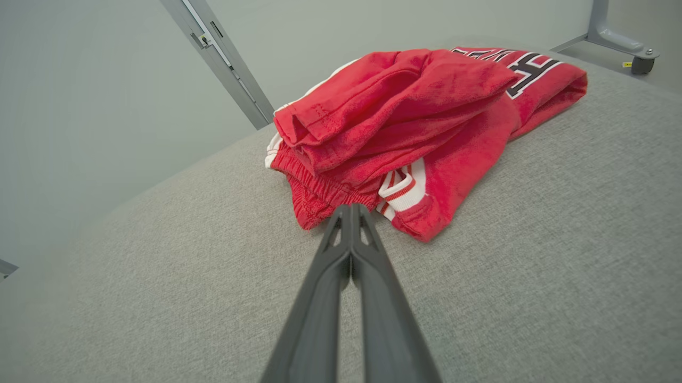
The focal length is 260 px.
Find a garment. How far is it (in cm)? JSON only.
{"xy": [394, 134], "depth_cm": 16.5}
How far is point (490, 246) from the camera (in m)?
0.15
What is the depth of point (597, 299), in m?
0.12
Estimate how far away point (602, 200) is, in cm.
14.4
